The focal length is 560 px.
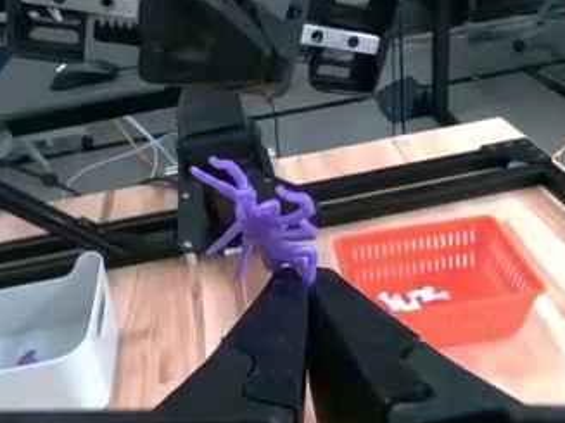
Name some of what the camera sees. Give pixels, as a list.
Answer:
- purple spider (256, 223)

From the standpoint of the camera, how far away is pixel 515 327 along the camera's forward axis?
47.0cm

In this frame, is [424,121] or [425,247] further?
[424,121]

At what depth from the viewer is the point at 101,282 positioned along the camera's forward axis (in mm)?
482

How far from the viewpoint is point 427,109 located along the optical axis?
2.78 m

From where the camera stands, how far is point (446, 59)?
2618 millimetres

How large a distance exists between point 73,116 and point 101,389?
0.63 metres

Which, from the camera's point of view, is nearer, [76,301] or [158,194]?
[76,301]

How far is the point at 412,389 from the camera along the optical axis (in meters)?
0.06

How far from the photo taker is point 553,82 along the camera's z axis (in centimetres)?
287.9

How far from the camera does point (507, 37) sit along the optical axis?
342.6cm

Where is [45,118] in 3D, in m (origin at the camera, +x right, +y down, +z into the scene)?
(-0.413, -0.163, 0.950)

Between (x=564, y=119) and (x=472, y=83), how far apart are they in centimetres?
58.6

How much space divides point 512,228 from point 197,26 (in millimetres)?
476

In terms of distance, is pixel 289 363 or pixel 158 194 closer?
pixel 289 363

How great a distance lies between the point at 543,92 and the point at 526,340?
2677 millimetres

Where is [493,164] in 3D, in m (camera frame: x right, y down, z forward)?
(0.255, -0.057, 0.689)

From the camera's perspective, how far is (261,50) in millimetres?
195
